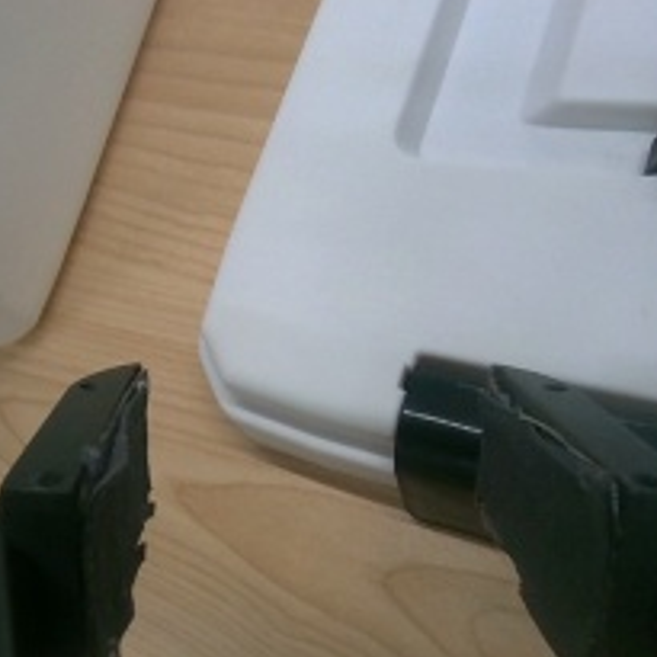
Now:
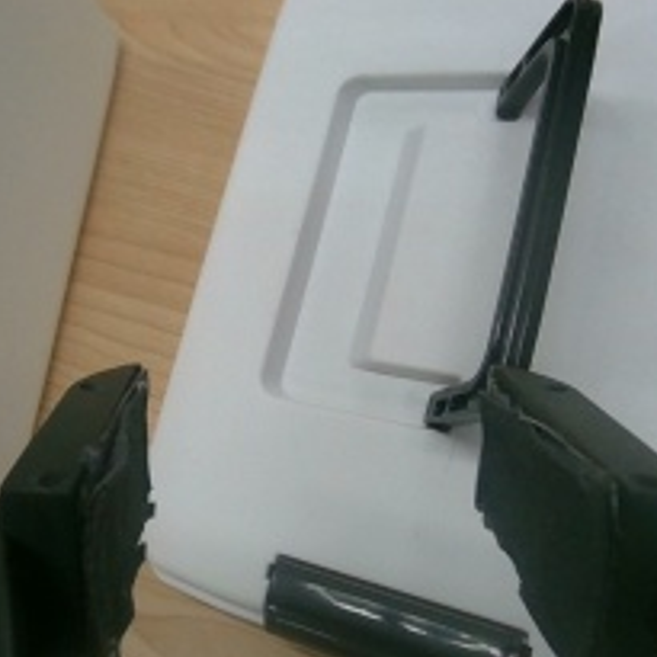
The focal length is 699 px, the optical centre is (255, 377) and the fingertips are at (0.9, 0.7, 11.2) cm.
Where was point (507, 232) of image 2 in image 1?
out of view
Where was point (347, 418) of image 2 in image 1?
[524, 175]
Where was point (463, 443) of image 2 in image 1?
out of view
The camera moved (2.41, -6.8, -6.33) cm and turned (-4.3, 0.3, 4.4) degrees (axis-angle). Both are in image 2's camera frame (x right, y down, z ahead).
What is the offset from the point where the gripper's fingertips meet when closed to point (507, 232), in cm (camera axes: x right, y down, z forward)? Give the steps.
Same point in image 1: out of view, so can't triangulate
Depth by eye ≈ 19.6 cm
Right of the camera = (x - centre x) * depth / focal length = (507 - 255) * 19.6 / 699 = 7.1 cm
Down from the camera = (y - centre y) * depth / focal length = (232 - 377) * 19.6 / 699 = -4.1 cm
From the fingertips = (right, down, depth) - fingertips = (7.1, -4.1, 19.6) - (0.9, 0.7, 11.2) = (6.2, -4.8, 8.4) cm
Would the fingertips close on that exact spot? no
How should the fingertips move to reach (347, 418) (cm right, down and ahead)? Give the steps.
Same point in image 1: (524, 175)
Lens distortion: small
Corrected for the turn = (524, 175) rotated by (4.3, -0.3, -4.4) degrees = (508, 97)
Parallax in y = 97 - 418 = -321 px
Pixels from centre = 97 - 377 = -280 px
Depth = (focal length * move down - pixels from centre * move ahead) / parallax = (699 * (-6.8) - (-280) * (-6.33)) / (-321) = (-4753.2 - 1772.4) / (-321) = -6525.6 / (-321) = 20.3 cm
Right of the camera = (x - centre x) * depth / focal length = (347 - 255) * 20.3 / 699 = 2.7 cm
Down from the camera = (y - centre y) * depth / focal length = (418 - 377) * 20.3 / 699 = 1.2 cm
From the fingertips = (right, down, depth) - fingertips = (2.7, 1.2, 20.3) - (0.9, 0.7, 11.2) = (1.8, 0.5, 9.1) cm
Would the fingertips close on that exact spot? no
